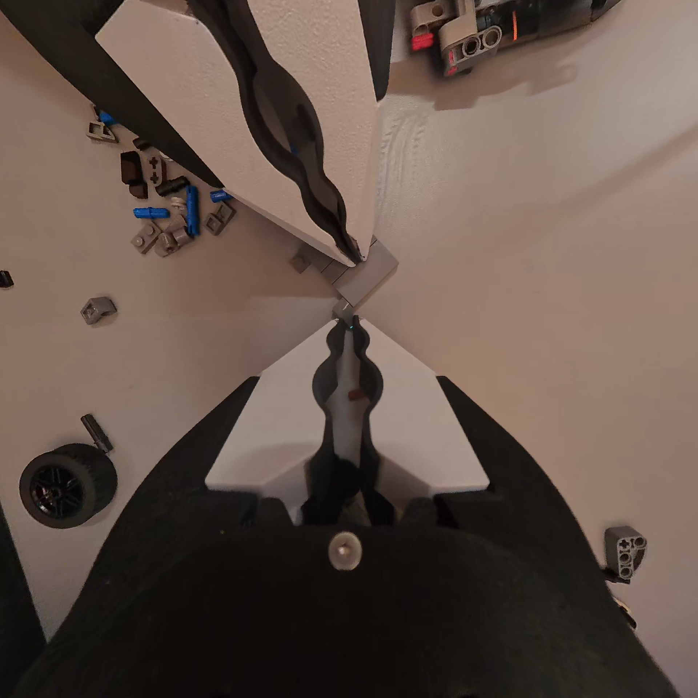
Operator: Which has the larger distance to the camera, the spot at column 129, row 77 or the spot at column 604, row 499?
Robot: The spot at column 604, row 499.
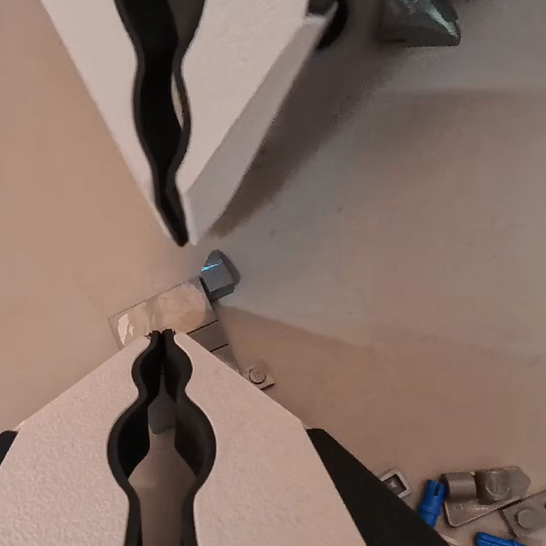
Operator: Which has the larger distance to the camera, the spot at column 95, row 34 or the spot at column 139, row 257?
Robot: The spot at column 139, row 257.
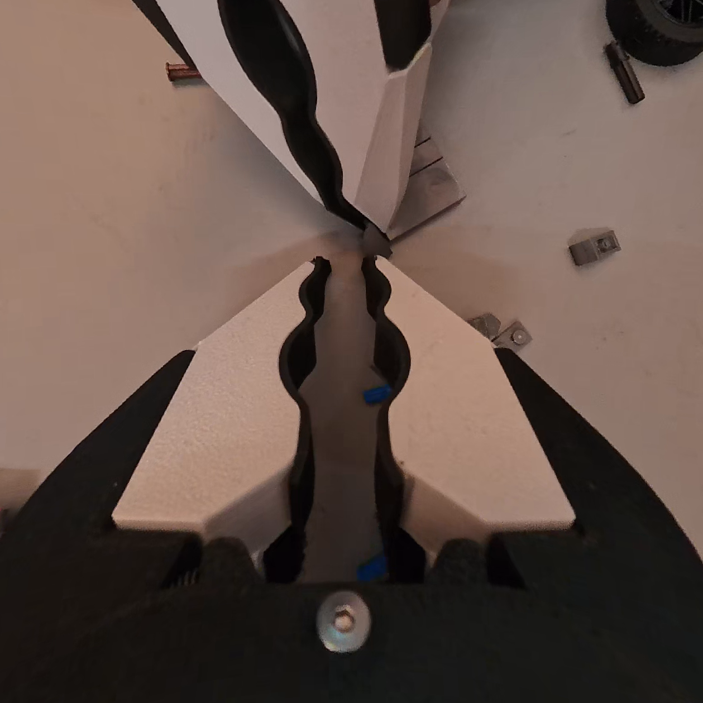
Operator: Which has the larger distance to the camera, the spot at column 447, row 654 or the spot at column 642, row 159?
Robot: The spot at column 642, row 159.
